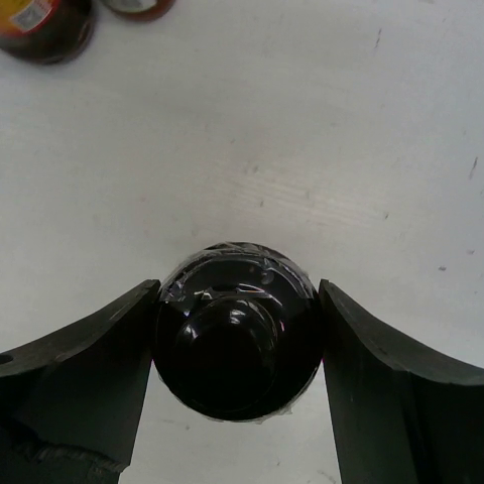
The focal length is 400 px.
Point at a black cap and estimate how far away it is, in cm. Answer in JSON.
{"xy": [236, 333], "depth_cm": 10.8}
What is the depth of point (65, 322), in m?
0.261
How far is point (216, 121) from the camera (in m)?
0.255
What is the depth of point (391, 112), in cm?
25.6
